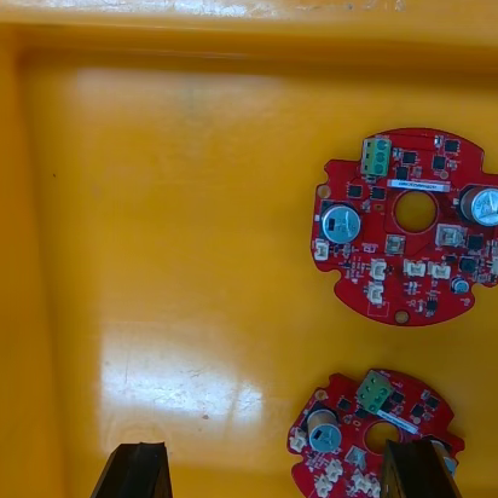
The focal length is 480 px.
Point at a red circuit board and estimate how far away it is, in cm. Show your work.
Position in the image: (428, 162)
Edges: (402, 324), (424, 128)
Apparent size = sqrt((424 - 402)^2 + (324 - 128)^2) = 197 px
Actual size ≈ 9.1 cm
Distance from the camera = focal length * actual size / apparent size = 480 * 9.1 / 197 = 22.2 cm
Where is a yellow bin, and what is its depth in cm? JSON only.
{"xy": [174, 87], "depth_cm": 21.4}
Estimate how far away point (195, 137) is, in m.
0.219
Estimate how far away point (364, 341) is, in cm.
24.5
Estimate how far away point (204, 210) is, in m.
0.230
